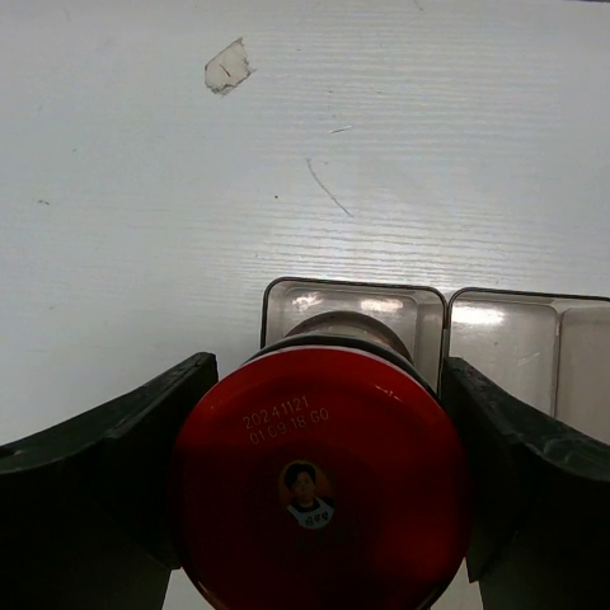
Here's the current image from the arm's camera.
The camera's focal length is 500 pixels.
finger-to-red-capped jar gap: 0.05 metres.
